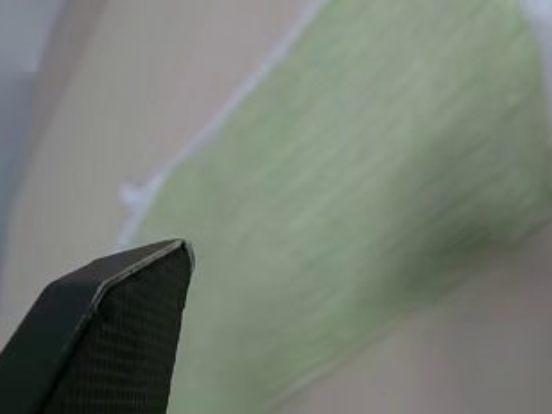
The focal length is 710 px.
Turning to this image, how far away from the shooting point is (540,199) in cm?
12.6

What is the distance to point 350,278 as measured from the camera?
18.1cm

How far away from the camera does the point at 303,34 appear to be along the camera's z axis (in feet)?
0.746

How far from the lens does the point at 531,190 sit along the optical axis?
0.128 metres

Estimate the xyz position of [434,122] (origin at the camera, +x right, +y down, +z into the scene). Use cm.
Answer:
(3.6, -1.9, 15.8)

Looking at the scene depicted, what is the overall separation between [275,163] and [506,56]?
0.100 metres

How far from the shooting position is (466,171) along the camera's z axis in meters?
0.145

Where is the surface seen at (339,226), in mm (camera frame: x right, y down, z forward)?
(17, 5, 189)

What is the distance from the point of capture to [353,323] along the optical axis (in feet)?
0.579

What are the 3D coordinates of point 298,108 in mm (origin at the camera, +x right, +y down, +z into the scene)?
(7, -30, 221)

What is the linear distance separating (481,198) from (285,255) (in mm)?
82

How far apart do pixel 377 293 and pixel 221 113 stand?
0.122 metres

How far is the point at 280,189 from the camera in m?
0.220

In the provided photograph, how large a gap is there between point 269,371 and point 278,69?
98mm

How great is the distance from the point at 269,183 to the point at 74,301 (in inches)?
6.12

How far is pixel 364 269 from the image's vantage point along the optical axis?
175mm

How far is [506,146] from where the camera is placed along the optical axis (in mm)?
135
